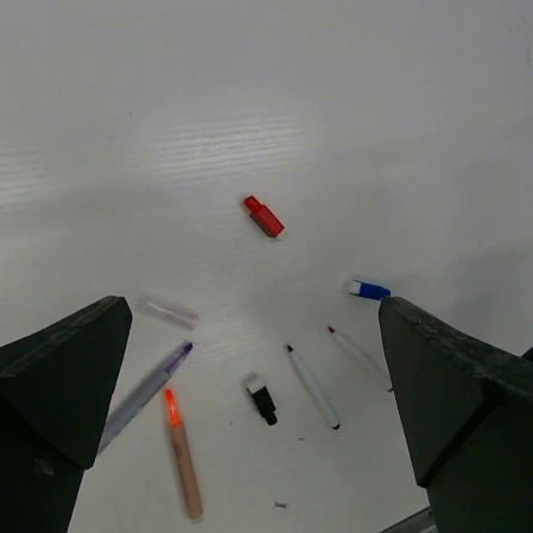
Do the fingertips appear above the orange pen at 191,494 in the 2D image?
Yes.

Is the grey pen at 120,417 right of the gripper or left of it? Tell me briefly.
Left, as far as I can tell.

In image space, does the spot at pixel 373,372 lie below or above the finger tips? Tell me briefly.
The spot at pixel 373,372 appears below the finger tips in the photo.

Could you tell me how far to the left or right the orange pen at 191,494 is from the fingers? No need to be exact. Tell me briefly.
2 inches to the left, approximately.

